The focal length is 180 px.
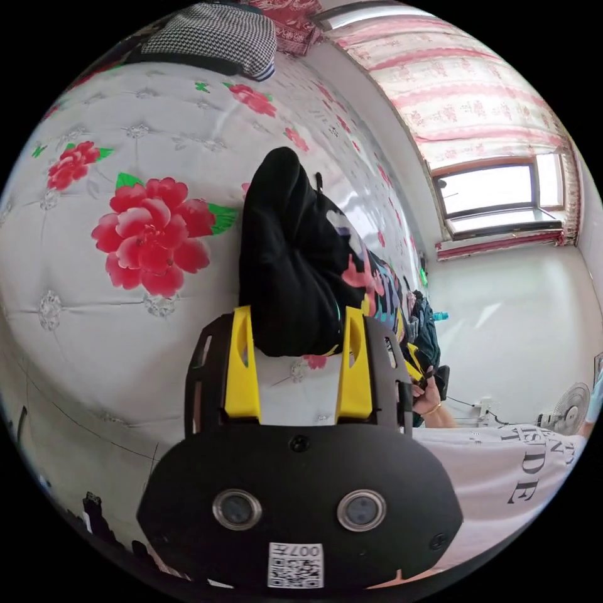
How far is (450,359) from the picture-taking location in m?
1.122

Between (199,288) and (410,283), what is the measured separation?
40.93 inches

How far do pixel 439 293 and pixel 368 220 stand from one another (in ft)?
5.036

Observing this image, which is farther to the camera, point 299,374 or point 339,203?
point 339,203

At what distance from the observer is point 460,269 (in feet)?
4.553

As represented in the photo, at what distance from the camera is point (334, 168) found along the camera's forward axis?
15.01 inches

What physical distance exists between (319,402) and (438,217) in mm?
1879

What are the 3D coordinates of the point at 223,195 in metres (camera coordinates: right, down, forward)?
(-0.088, -0.123, 0.162)

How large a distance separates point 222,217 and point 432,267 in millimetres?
2181

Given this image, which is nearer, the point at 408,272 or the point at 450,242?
the point at 408,272

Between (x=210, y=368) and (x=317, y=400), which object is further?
(x=317, y=400)

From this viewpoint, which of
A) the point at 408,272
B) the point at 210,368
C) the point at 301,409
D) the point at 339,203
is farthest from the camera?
the point at 408,272

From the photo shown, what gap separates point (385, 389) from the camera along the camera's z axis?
0.224ft

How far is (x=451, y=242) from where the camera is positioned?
4.356 ft

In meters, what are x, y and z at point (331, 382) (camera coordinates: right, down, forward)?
(0.045, 0.119, 0.262)

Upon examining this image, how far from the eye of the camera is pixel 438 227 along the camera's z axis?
1.321 meters

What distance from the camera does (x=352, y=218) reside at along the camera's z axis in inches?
15.97

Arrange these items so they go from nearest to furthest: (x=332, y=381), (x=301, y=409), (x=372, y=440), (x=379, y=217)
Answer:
(x=372, y=440), (x=301, y=409), (x=332, y=381), (x=379, y=217)

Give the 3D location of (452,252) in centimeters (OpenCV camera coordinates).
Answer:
(154.4, -56.7, 139.1)

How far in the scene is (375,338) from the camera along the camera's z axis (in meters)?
0.094

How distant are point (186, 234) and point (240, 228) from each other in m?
0.060

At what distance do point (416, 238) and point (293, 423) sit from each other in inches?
78.61

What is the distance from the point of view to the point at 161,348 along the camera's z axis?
0.111 m
